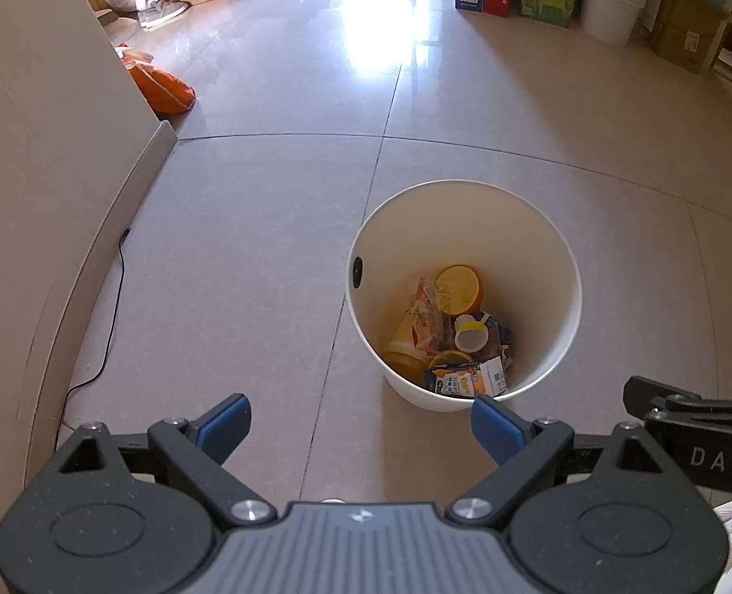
How far away from the viewer does the surface at (x=80, y=332) sit?
[A] 90.6 cm
[B] 29.9 cm
[C] 43.2 cm
[D] 62.6 cm

[D]

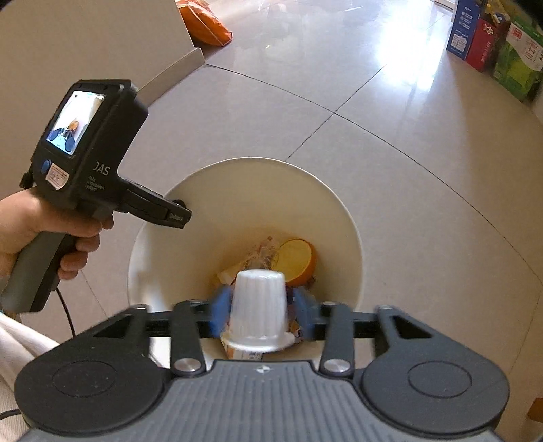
How far away from the viewer does the surface at (x=59, y=328) sit?
[A] 49.9 cm
[B] 279.4 cm
[C] 157.3 cm
[D] 88.6 cm

[A]

